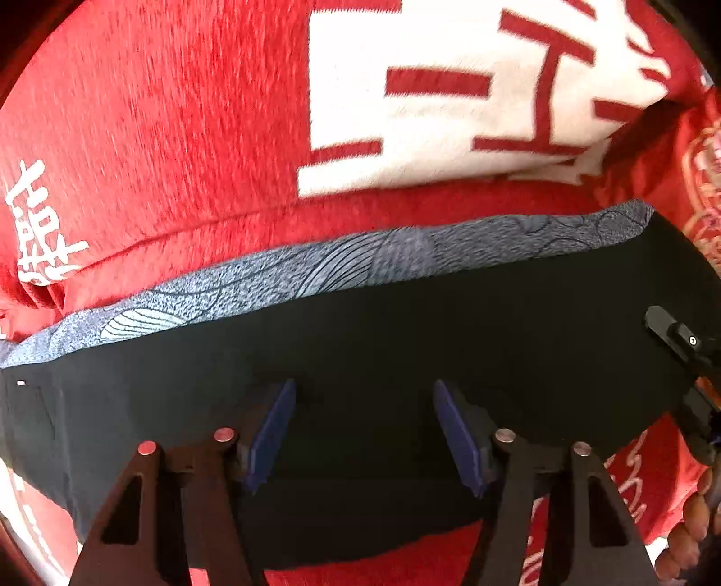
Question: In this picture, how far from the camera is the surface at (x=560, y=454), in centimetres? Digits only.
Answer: 6.1

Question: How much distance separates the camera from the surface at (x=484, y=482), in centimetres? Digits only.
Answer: 6.1

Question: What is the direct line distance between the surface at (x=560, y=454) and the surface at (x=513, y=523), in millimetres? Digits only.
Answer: 37

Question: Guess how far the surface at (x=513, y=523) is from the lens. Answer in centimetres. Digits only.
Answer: 4.0

